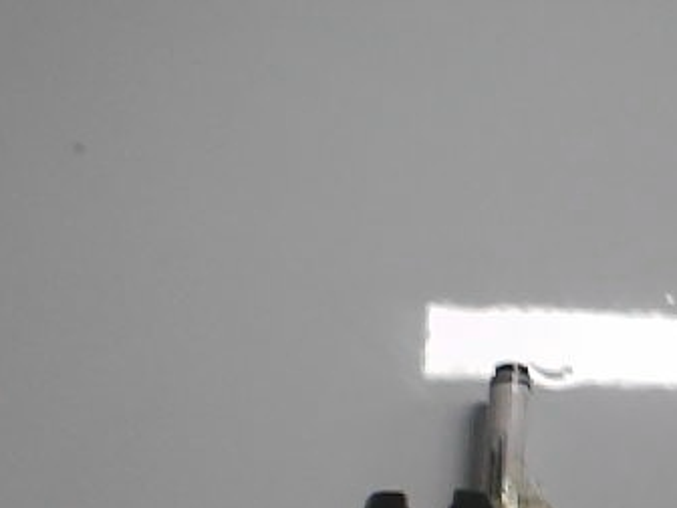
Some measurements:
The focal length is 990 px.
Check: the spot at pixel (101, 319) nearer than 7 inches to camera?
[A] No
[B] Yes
A

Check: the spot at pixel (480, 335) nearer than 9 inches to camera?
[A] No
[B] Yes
A

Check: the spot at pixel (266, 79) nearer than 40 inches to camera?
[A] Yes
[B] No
A

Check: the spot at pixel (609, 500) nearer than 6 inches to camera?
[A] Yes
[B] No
B

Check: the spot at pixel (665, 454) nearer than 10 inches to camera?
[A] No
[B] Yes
A

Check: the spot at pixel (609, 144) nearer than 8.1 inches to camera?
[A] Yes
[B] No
B

